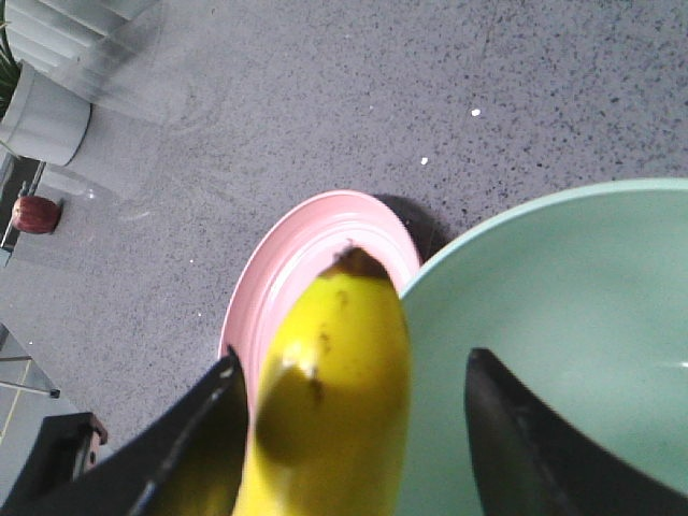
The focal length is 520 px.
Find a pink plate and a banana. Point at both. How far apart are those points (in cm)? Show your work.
Pink plate: at (335, 219), depth ≈ 37.3 cm
Banana: at (328, 440), depth ≈ 10.4 cm
Difference in the image plane ≈ 5.8 cm
Depth difference = 37.3 − 10.4 = 26.9 cm
Straight-line distance = √(difference in the image plane² + depth difference²) = √(5.8² + 26.9²) = 27.5 cm
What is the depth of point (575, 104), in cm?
28.3
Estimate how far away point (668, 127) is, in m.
0.245
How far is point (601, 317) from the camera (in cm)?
20.1
